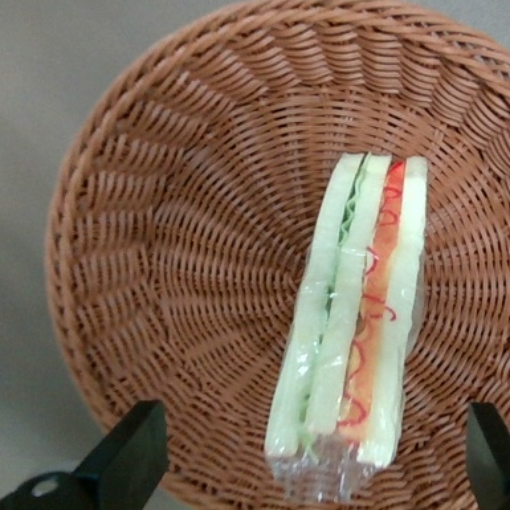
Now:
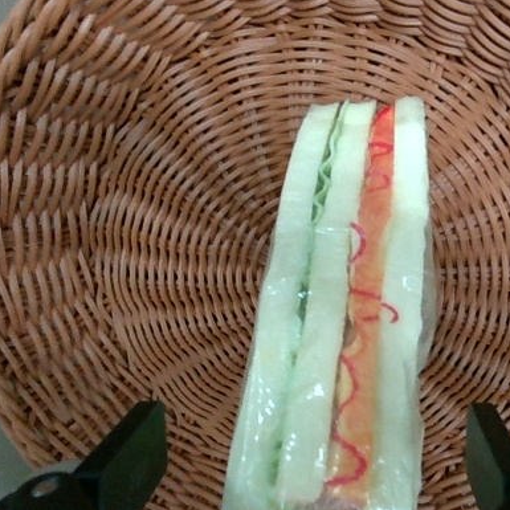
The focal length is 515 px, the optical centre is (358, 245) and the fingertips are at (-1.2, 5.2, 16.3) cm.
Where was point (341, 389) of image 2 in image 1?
[352, 363]
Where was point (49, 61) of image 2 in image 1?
[150, 101]
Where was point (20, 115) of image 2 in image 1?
[121, 138]
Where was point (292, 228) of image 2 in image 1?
[324, 246]
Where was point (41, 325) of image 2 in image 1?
[109, 299]
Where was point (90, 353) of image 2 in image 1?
[141, 325]
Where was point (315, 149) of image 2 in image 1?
[344, 188]
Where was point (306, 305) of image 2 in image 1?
[332, 302]
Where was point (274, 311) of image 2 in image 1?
[310, 304]
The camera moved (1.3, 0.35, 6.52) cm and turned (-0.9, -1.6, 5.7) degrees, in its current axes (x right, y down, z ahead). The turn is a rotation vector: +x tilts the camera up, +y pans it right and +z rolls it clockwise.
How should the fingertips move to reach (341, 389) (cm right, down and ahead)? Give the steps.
In image 1: (352, 363)
Lens distortion: small
Corrected for the turn = (352, 363) rotated by (0.9, 1.6, -5.7) degrees = (378, 354)
Parallax in x = 378 - 341 = 37 px
Pixels from centre = 378 - 358 = 20 px
Depth = (focal length * move right - pixels from centre * move ahead) / parallax = (515 * 1.3 - 20 * 6.52) / 37 = (669.5 - 130.4) / 37 = 539.1 / 37 = 14.6 cm
Right of the camera = (x - centre x) * depth / focal length = (341 - 358) * 14.6 / 515 = -0.5 cm
Down from the camera = (y - centre y) * depth / focal length = (389 - 245) * 14.6 / 515 = 4.1 cm
From the fingertips = (right, down, depth) - fingertips = (-0.5, 4.1, 14.6) - (-1.2, 5.2, 16.3) = (0.7, -1.1, -1.7) cm
Between the fingers? maybe
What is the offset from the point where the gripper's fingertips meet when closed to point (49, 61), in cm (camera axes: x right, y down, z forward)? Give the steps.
In image 1: (150, 101)
Lens distortion: small
Corrected for the turn = (150, 101) rotated by (0.9, 1.6, -5.7) degrees = (152, 114)
Parallax in x = 152 - 49 = 103 px
Pixels from centre = 152 - 358 = -206 px
Depth = (focal length * move right - pixels from centre * move ahead) / parallax = (515 * 1.3 - (-206) * 6.52) / 103 = (669.5 - (-1343.12)) / 103 = 2012.62 / 103 = 19.5 cm
Right of the camera = (x - centre x) * depth / focal length = (49 - 358) * 19.5 / 515 = -11.7 cm
Down from the camera = (y - centre y) * depth / focal length = (61 - 245) * 19.5 / 515 = -7.0 cm
From the fingertips = (right, down, depth) - fingertips = (-11.7, -7.0, 19.5) - (-1.2, 5.2, 16.3) = (-10.5, -12.2, 3.2) cm
Between the fingers? no
